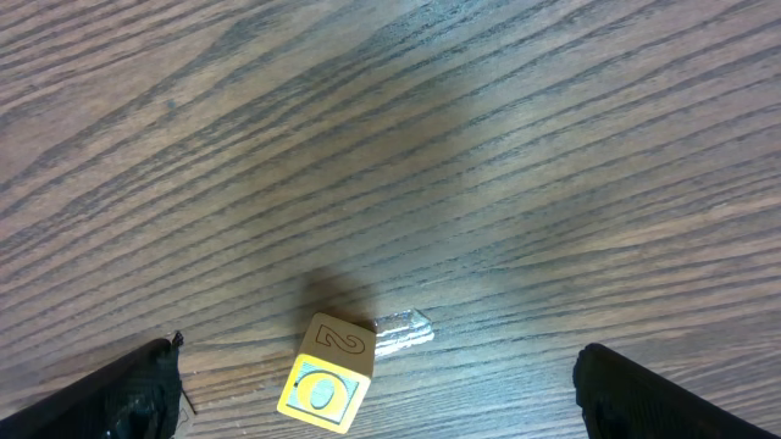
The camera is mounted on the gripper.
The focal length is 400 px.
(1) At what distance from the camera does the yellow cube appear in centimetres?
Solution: 15.0 cm
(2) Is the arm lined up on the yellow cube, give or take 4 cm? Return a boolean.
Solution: False
